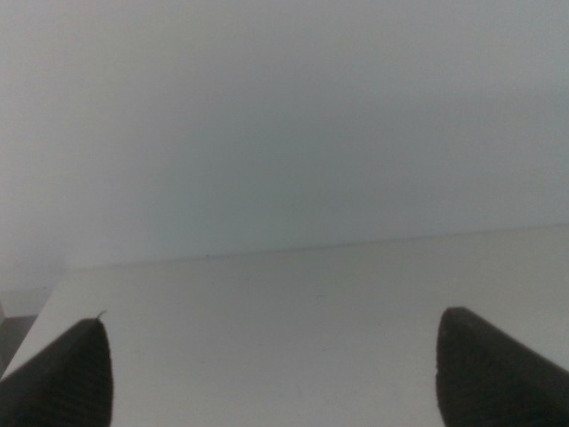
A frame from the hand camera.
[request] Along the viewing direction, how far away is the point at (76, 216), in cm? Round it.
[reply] 63 centimeters or so.
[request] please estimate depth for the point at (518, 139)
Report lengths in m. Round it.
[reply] Close to 0.64 meters.
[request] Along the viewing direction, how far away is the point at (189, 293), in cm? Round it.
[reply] Roughly 58 centimeters.
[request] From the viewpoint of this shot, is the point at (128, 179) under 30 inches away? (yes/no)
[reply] Yes
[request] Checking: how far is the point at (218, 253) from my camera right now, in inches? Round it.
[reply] 26 inches, roughly.
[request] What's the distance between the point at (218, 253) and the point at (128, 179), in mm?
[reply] That's roughly 141 millimeters.
